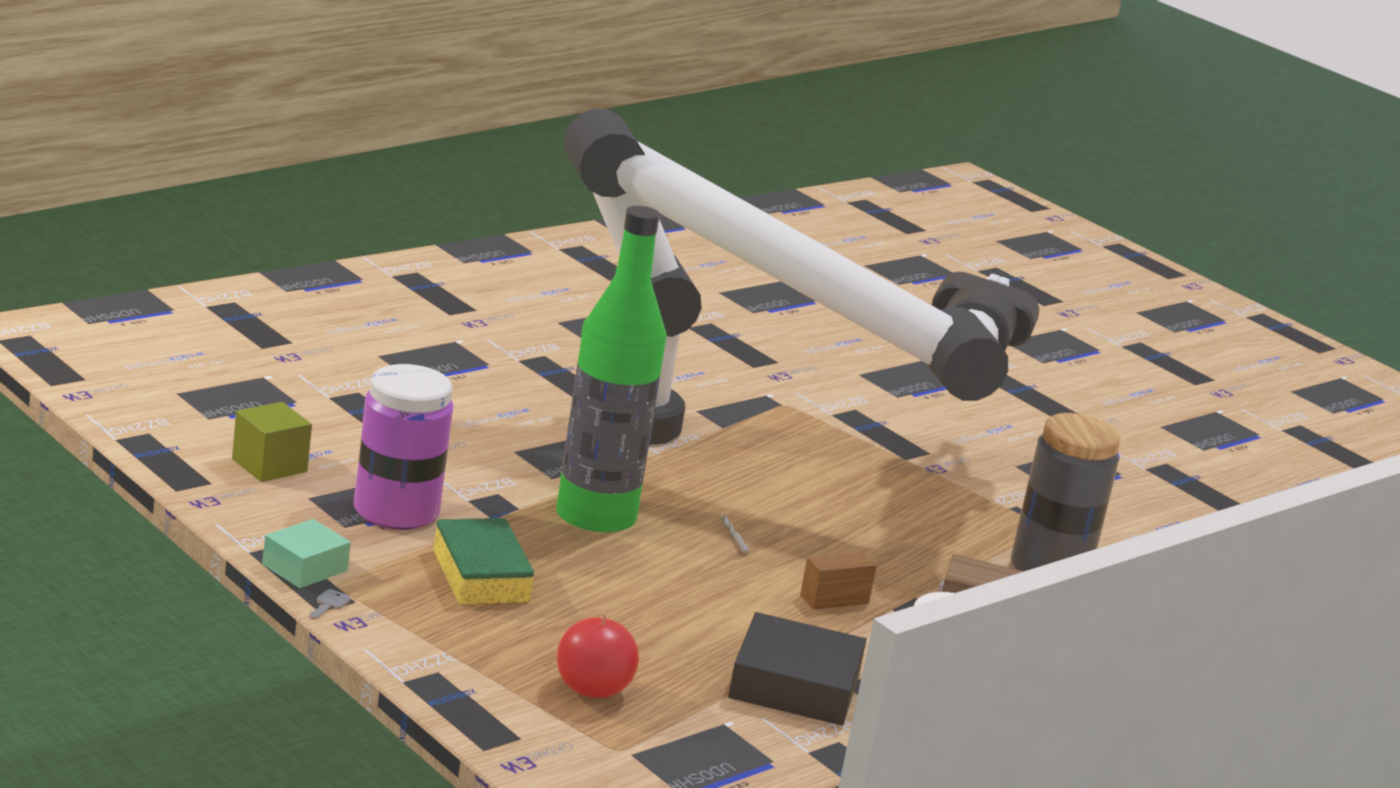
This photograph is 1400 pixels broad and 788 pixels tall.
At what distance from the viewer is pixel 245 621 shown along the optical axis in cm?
346.1

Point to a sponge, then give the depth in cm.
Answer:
(483, 561), 218.9 cm

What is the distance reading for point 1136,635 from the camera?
175.0cm

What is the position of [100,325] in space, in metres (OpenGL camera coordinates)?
(-0.605, 0.069, -2.577)

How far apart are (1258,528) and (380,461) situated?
2.673 ft

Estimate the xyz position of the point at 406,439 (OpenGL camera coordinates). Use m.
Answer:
(-0.257, -0.040, -2.240)

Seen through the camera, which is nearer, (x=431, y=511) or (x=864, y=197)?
(x=431, y=511)

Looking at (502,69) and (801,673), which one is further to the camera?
(502,69)

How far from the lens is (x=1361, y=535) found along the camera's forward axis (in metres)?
1.91

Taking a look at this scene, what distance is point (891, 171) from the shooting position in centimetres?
559.5

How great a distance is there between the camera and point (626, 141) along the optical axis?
7.798ft

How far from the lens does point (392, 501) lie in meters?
2.27

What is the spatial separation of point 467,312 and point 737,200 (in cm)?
48.0

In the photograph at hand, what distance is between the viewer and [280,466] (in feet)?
7.65

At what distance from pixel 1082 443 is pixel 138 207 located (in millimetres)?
2818

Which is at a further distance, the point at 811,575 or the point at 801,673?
the point at 811,575

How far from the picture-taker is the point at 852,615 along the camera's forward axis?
2.27m

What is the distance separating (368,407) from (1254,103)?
4670 millimetres
